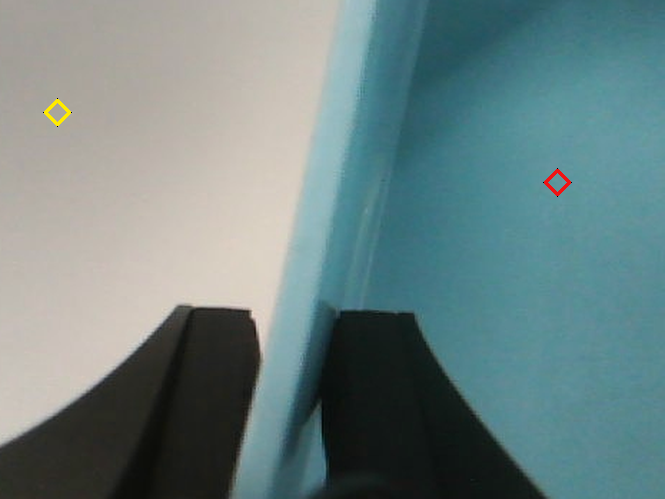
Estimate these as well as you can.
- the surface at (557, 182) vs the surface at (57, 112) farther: The surface at (57, 112)
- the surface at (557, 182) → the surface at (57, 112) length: 0.202 m
